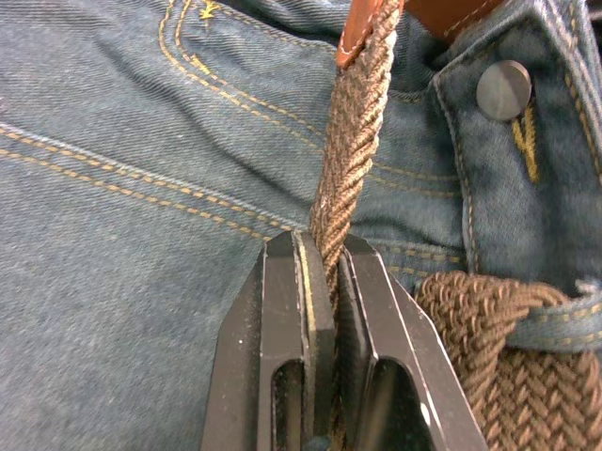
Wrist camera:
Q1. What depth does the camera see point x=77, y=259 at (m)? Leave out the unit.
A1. 0.109

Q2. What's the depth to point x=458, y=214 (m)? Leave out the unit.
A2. 0.120

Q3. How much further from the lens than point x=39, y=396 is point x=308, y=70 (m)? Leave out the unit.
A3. 0.044

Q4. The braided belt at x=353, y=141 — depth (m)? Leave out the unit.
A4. 0.073

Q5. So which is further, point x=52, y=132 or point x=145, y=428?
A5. point x=52, y=132

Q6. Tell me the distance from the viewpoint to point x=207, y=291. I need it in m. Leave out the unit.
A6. 0.112

